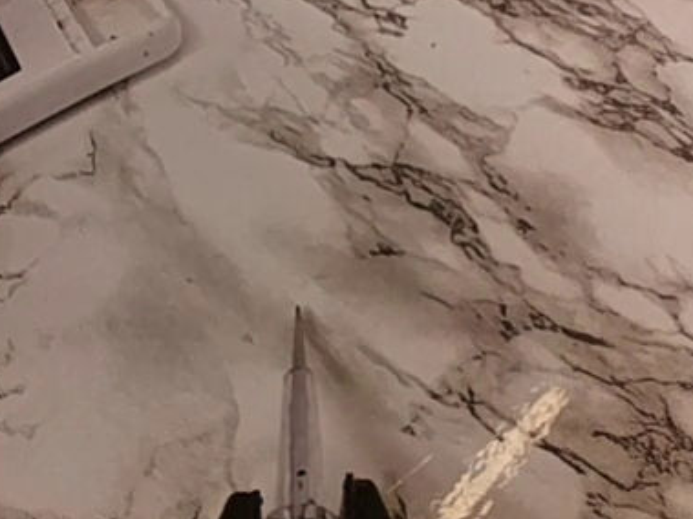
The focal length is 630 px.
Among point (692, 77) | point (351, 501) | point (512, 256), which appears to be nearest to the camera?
point (351, 501)

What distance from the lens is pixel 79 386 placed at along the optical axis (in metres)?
0.133

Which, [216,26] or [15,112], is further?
[216,26]

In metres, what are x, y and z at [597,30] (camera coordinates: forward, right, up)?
(0.195, 0.087, 0.076)

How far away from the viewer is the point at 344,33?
0.192m

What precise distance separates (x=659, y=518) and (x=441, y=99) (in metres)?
0.125

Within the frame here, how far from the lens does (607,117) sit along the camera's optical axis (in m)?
0.175

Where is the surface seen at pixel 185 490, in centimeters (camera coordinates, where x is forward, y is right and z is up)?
(12.3, -3.2, -4.9)

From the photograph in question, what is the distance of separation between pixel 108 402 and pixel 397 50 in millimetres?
132

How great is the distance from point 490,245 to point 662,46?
108 millimetres

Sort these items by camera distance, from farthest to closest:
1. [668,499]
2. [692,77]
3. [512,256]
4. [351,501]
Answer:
1. [692,77]
2. [512,256]
3. [668,499]
4. [351,501]

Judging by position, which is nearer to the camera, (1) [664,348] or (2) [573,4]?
(1) [664,348]

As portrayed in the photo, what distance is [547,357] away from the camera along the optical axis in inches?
5.46

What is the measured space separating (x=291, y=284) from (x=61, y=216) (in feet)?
0.216

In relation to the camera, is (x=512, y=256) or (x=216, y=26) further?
(x=216, y=26)

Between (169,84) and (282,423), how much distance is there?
0.108m

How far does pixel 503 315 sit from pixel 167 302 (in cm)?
7.9

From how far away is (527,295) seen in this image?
0.480 ft

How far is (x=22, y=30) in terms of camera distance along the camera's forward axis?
0.557ft

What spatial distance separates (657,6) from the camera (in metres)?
0.203

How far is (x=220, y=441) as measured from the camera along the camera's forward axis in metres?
0.129

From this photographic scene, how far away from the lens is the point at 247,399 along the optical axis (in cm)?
13.4

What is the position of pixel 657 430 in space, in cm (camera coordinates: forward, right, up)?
(12.9, 7.1, -4.0)
